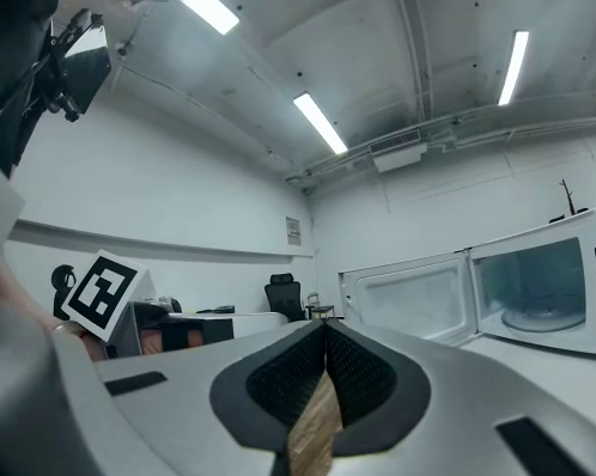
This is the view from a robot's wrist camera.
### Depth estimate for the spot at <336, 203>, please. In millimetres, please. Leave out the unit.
3834

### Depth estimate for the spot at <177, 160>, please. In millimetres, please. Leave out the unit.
1974

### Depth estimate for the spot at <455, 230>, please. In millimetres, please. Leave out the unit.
2454

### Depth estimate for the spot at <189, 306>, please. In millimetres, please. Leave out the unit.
1814

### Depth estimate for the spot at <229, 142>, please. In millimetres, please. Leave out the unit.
2667

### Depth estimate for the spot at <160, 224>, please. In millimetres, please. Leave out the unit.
1733

